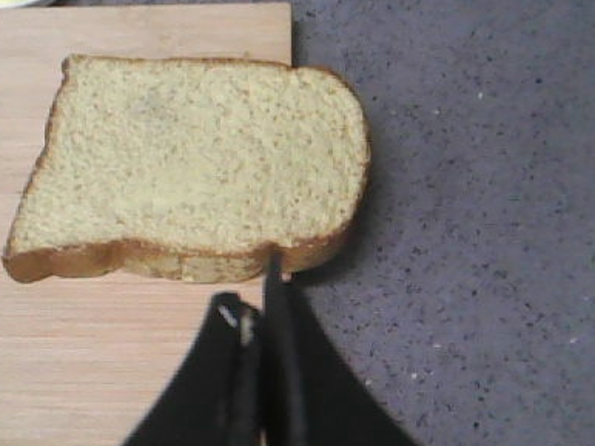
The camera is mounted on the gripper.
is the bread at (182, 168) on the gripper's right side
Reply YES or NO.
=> NO
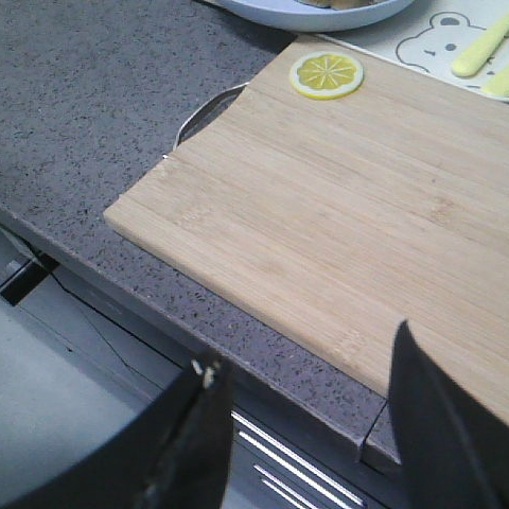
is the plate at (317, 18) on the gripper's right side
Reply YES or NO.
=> YES
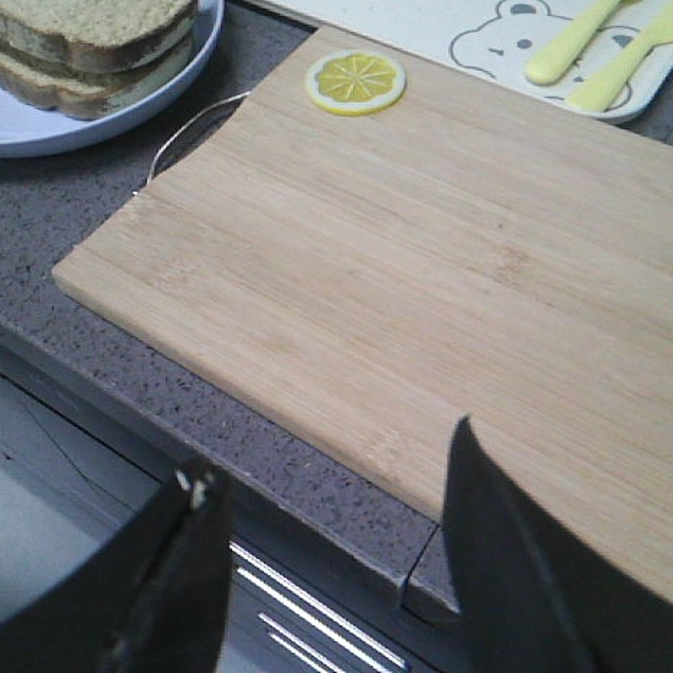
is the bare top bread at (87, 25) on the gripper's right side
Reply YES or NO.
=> NO
